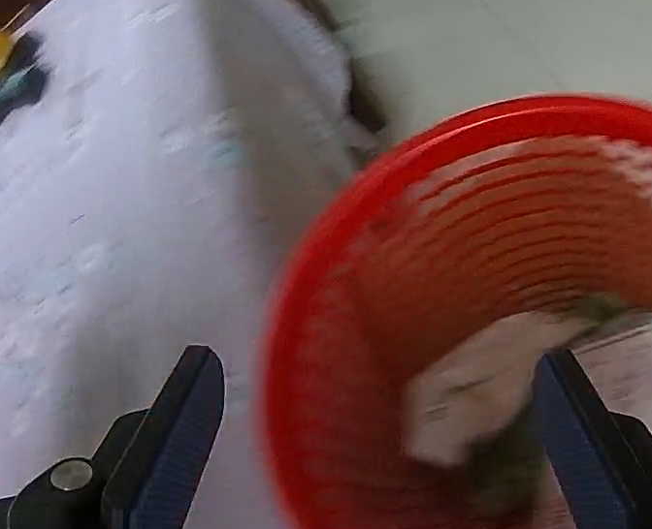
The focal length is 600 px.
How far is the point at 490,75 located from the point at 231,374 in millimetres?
1194

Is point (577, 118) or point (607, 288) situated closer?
point (577, 118)

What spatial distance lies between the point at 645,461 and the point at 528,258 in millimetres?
211

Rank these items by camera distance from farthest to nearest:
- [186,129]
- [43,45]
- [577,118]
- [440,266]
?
[43,45]
[186,129]
[440,266]
[577,118]

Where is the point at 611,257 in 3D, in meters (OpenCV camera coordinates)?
(0.142, -0.001, 0.274)

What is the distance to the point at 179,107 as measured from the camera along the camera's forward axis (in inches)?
15.74

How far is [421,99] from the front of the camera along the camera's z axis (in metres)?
1.346

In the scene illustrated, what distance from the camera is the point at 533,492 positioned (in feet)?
0.785

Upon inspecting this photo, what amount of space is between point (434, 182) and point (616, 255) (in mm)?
103

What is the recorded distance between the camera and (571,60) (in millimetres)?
1185

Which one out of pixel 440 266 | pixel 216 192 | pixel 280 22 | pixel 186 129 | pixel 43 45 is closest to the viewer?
pixel 440 266

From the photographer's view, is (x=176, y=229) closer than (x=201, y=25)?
Yes

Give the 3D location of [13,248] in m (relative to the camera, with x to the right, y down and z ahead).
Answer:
(-0.257, -0.007, 0.441)

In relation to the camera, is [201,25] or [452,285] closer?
[452,285]

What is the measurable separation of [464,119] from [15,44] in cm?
62.2

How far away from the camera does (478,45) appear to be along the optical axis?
1336mm

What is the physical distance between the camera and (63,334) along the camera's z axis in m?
0.355

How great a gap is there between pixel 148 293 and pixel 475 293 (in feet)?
0.587

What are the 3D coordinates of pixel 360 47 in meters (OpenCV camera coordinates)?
(0.088, -0.583, 1.530)

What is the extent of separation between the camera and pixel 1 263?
442 mm

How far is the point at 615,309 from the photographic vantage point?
11.50 inches

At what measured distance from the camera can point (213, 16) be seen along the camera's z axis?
1.581ft

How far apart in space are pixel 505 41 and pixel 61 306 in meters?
1.243
